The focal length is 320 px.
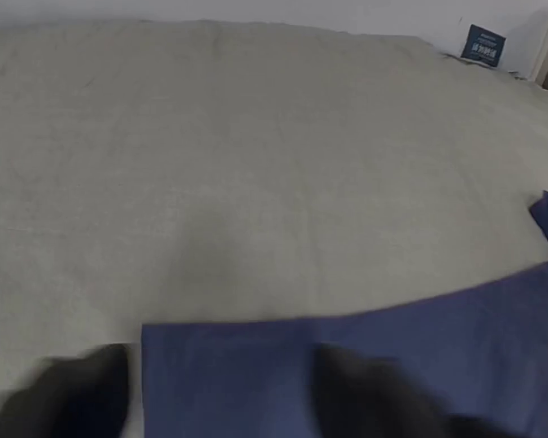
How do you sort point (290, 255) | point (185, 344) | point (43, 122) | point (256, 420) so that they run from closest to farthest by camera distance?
1. point (256, 420)
2. point (185, 344)
3. point (290, 255)
4. point (43, 122)

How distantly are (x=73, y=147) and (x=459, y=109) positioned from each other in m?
0.62

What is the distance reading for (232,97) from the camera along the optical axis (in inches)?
16.05

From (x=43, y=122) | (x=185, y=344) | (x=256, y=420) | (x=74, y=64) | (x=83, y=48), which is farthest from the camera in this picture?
(x=83, y=48)

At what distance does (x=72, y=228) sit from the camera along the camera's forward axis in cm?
23.3

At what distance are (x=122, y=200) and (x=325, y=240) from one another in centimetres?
18.1

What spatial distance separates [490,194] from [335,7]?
0.71m

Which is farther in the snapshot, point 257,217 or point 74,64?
point 74,64

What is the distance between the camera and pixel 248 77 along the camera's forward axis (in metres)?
0.46

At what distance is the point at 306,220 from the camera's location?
0.28m

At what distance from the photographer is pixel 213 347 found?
0.20 metres

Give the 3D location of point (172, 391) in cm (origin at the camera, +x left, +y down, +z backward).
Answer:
(5.9, 10.8, -17.3)

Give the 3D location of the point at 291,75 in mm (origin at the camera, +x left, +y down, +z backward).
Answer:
(-33, -229, -483)

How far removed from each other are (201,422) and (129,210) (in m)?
0.18

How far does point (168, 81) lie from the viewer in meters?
0.42

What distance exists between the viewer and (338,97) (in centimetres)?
45.2

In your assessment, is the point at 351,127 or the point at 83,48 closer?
the point at 351,127

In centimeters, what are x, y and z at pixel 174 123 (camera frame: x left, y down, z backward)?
(11.4, -11.2, -34.7)

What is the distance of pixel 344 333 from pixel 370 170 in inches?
7.49

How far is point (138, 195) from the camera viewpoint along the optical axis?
10.55 inches

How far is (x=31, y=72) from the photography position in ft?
1.37

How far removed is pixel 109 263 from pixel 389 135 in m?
0.36

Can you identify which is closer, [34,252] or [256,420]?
[256,420]
